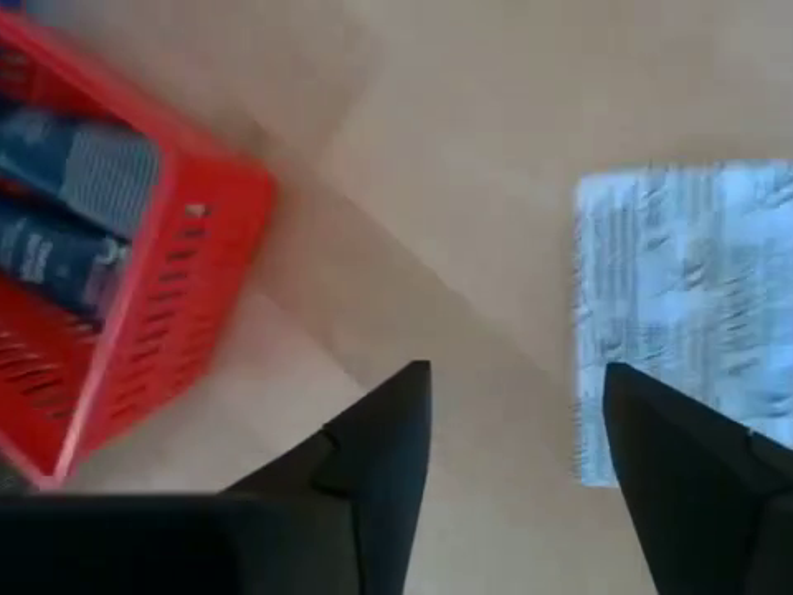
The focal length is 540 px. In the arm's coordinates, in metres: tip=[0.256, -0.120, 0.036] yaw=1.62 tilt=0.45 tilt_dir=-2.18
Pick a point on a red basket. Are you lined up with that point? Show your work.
Red basket: at (55, 382)
Going straight down, the gripper lands at: (569, 344)
Gap right in the image ≈ -0.173 m
Gap up in the image ≈ -0.019 m
Image right, in the arm's axes = (cos(yaw), sin(yaw)) = (cos(1.62), sin(1.62)) = (-0.049, 0.999)
Image up, in the arm's axes = (-sin(yaw), cos(yaw)) = (-0.999, -0.049)
Move = gap right × image right + gap up × image up = -0.173 × (-0.049, 0.999) + (-0.019) × (-0.999, -0.049) = (0.027, -0.172) m
New position = tip + move = (0.256, -0.120) + (0.027, -0.172) = (0.283, -0.292) m
Distance to move = √(0.027² + (-0.172)²) = 0.174 m
Lined up (within 0.02 m)? 0.174 ≥ 0.02, so no
